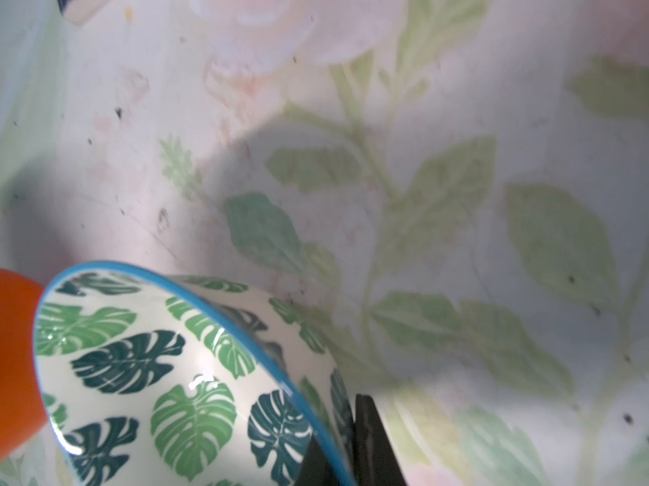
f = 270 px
what is distance of pixel (182, 449) to the camera
(in mm) Answer: 134 millimeters
The leaf-print bowl at (166, 370) from pixel (572, 413), distance? (in mm) Answer: 172 millimeters
Note to self: check how much farther pixel (118, 73) is from the camera than the leaf-print bowl at (166, 370). (in mm) Answer: 30 millimeters
From where this photo was taken, how far away is pixel (545, 344)? (in mm) Answer: 92 millimeters
